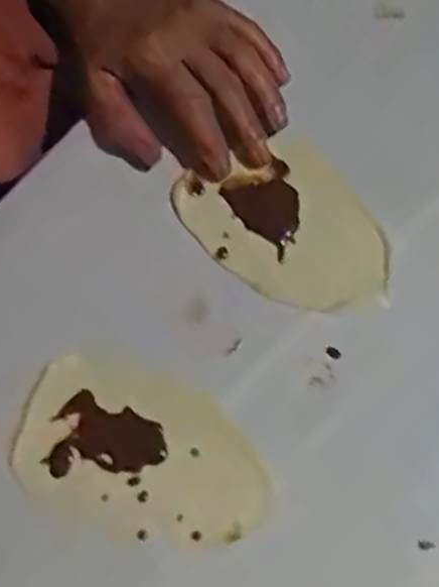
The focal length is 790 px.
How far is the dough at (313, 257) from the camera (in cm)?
46.2
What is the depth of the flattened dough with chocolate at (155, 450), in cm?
42.7
